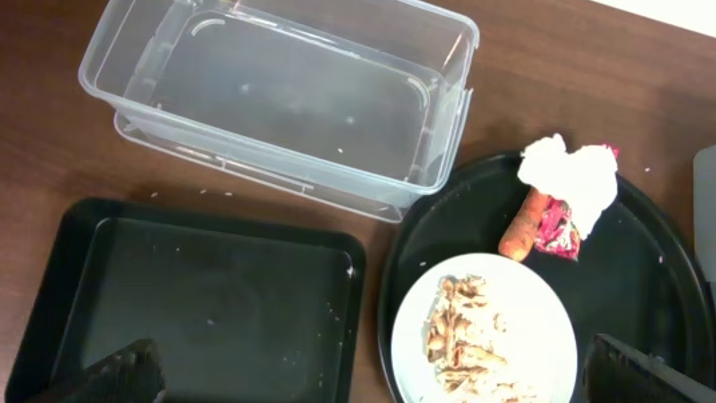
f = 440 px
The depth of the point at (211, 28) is 50 centimeters.
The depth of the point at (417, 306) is 43 centimeters.
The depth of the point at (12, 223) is 42 centimeters.
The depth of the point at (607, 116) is 53 centimeters.
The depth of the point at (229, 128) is 47 centimeters.
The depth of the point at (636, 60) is 56 centimeters.
